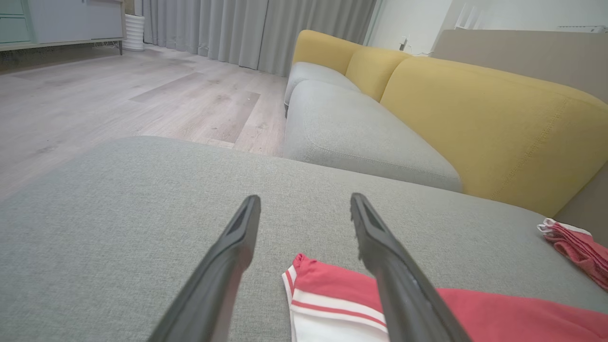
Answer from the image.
Of the spot at pixel (68,141) and the spot at pixel (115,323), the shallower in depth is the spot at pixel (115,323).
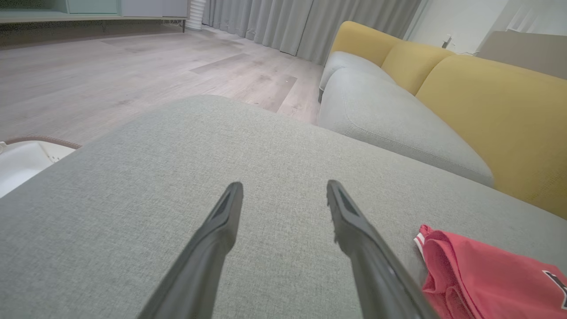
Of the spot at pixel (160,16) and the spot at pixel (275,221), the shallower in depth is the spot at pixel (275,221).
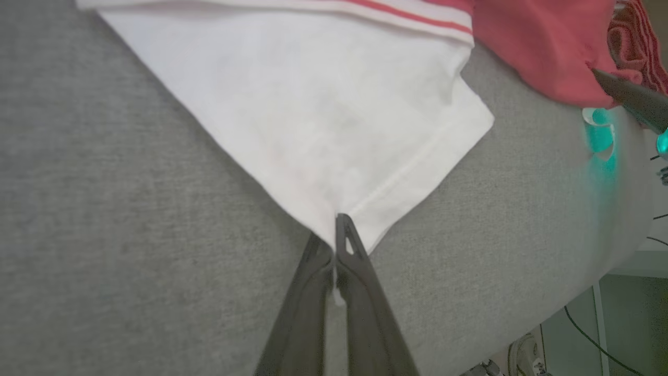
Of the spot at pixel (605,194) and the spot at pixel (252,211), the shallower in depth is the spot at pixel (252,211).
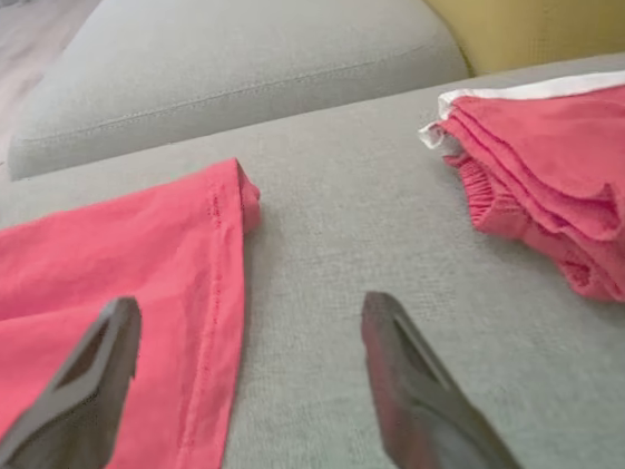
Of the spot at pixel (256,246) and the spot at pixel (55,349), the shallower in depth is the spot at pixel (55,349).
